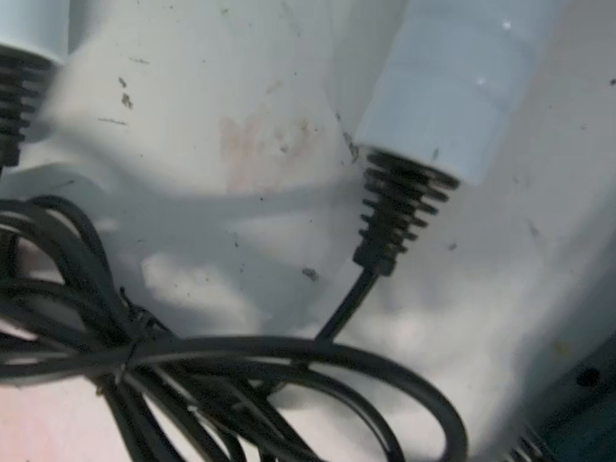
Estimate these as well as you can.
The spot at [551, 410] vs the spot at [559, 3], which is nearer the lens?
It looks like the spot at [559, 3] is nearer.
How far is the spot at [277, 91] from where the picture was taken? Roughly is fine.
It's 13 centimetres away.
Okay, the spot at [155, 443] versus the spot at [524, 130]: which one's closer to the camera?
I'd say the spot at [155, 443].
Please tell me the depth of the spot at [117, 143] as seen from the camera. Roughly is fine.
I'd say 12 centimetres.
